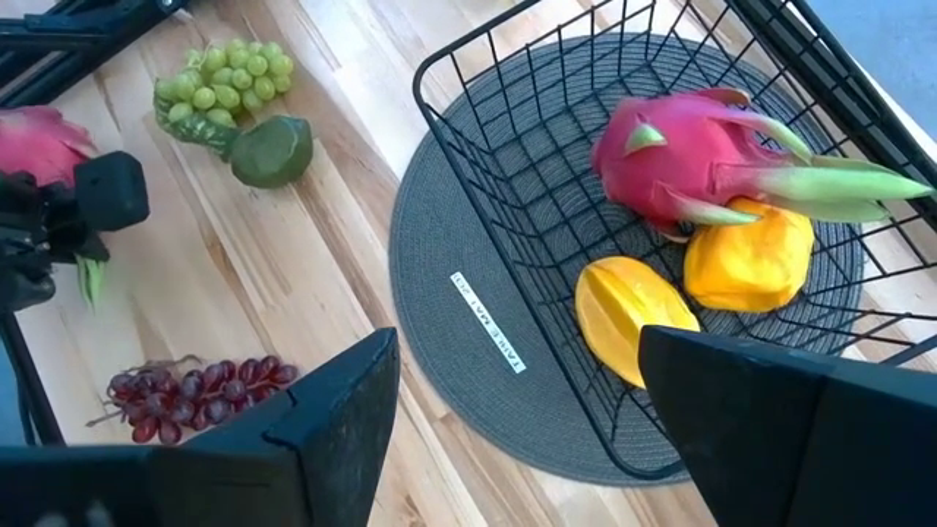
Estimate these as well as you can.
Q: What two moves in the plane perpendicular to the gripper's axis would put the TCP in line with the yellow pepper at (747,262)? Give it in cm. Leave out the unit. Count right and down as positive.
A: 16.6, 5.2
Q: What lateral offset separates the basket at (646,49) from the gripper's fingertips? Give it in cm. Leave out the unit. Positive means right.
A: 13.2
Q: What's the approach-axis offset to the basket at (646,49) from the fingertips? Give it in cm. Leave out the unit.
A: 34.6
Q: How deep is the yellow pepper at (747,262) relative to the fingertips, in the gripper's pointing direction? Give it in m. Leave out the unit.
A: 0.195
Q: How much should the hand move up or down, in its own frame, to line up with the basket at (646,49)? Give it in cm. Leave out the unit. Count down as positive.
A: -8.6
